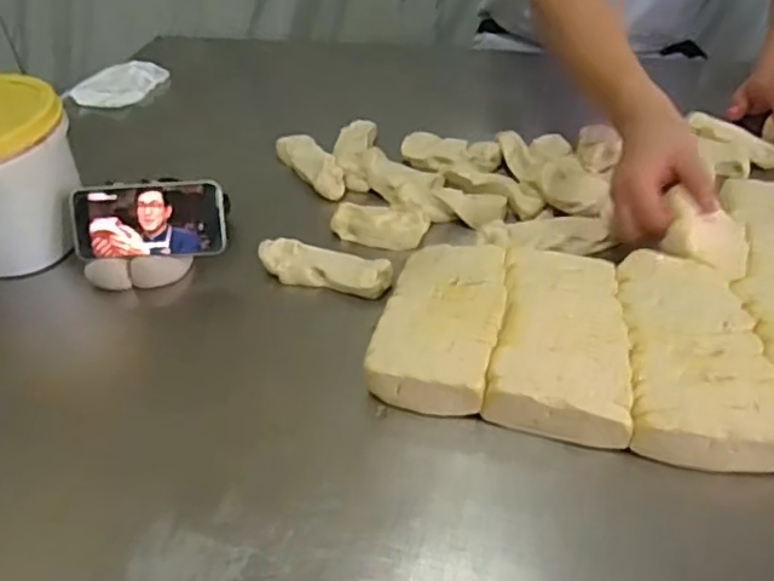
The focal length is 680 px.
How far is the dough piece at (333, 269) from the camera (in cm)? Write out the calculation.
Opposite edges: (257, 252), (393, 281)
Actual span parallel to the image plane ≈ 14.2 cm
Apparent span = √((393 - 257)² + (281 - 252)²) = 139 px
Distance = focal length · actual span / apparent span = 680 · 14.2 / 139 = 69.5 cm
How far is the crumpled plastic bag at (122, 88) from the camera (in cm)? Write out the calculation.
Opposite edges: (73, 102), (167, 70)
Actual span parallel to the image plane ≈ 15.5 cm
Apparent span = √((167 - 73)² + (102 - 70)²) = 99 px
Distance = focal length · actual span / apparent span = 680 · 15.5 / 99 = 106.5 cm
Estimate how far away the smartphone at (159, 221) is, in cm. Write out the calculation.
Opposite edges: (73, 222), (228, 215)
Actual span parallel to the image plane ≈ 16.0 cm
Apparent span = √((228 - 73)² + (222 - 215)²) = 155 px
Distance = focal length · actual span / apparent span = 680 · 16.0 / 155 = 70.2 cm
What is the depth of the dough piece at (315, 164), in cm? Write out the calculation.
Opposite edges: (279, 138), (343, 196)
Actual span parallel to the image plane ≈ 10.8 cm
Apparent span = √((343 - 279)² + (196 - 138)²) = 86 px
Distance = focal length · actual span / apparent span = 680 · 10.8 / 86 = 85.4 cm
